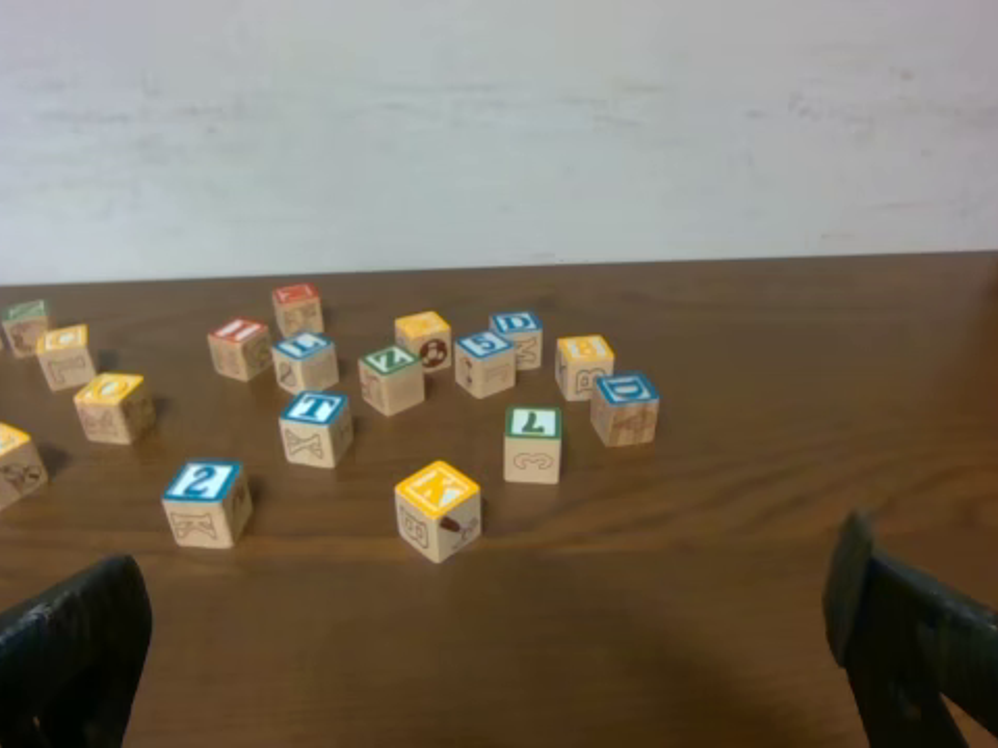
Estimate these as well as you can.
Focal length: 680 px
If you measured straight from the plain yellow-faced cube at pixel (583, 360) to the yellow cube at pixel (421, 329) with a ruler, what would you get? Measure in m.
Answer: About 0.111m apart.
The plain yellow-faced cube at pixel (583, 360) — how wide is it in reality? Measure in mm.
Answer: 36mm
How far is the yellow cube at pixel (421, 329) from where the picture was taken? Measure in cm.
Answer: I'd say 45.3cm.
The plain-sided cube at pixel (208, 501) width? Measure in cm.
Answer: I'd estimate 4.0cm.
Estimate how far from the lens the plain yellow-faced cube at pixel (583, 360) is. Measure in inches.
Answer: The camera is 16.5in from the plain yellow-faced cube at pixel (583, 360).
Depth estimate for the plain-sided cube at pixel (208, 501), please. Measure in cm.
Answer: That's 31.1cm.
